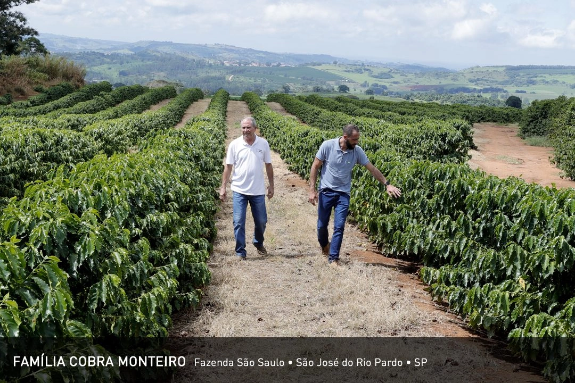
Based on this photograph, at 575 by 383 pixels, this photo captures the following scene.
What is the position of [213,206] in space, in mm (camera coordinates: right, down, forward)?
(-1358, 277, 8555)

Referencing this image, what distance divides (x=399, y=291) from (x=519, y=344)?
6.29ft

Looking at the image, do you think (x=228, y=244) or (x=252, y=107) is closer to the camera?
(x=228, y=244)

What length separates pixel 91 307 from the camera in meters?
3.43

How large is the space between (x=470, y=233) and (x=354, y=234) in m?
3.47

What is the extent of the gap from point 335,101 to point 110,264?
41739 mm

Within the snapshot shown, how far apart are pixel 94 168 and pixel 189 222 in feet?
5.14

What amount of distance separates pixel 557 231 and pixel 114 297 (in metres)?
4.03

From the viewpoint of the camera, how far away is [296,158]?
595 inches

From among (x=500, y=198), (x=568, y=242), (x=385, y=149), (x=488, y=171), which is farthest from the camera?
(x=488, y=171)

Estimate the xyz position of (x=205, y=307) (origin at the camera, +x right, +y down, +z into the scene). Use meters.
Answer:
(-0.96, 1.36, 5.48)

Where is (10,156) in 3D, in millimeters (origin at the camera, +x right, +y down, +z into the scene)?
(-5317, -669, 8977)

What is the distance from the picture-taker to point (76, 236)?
3576 mm

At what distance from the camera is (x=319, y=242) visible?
7.83 meters

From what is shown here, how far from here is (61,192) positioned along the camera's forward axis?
4.19 meters

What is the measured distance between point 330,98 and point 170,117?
28945mm

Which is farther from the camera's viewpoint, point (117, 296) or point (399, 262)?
point (399, 262)

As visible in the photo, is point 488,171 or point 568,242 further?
point 488,171

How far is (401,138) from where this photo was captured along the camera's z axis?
1578 cm

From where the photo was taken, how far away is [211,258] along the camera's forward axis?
23.4ft

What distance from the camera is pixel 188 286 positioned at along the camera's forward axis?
17.8 ft

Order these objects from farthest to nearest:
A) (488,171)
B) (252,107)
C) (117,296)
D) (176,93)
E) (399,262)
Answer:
(176,93) → (252,107) → (488,171) → (399,262) → (117,296)

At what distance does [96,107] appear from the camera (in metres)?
33.0
